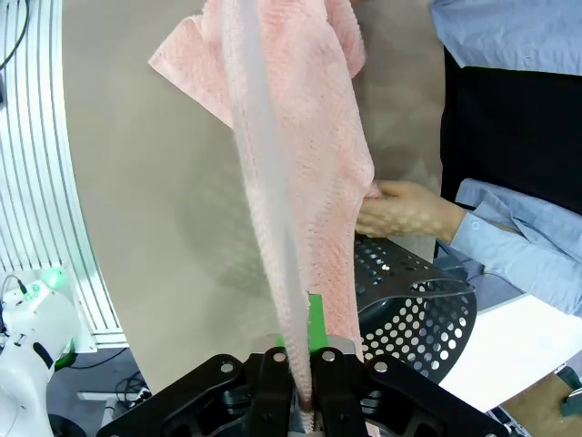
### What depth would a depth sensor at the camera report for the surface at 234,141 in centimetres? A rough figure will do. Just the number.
45

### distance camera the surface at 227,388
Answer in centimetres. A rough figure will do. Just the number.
9

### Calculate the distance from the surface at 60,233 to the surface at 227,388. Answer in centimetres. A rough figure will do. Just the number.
67

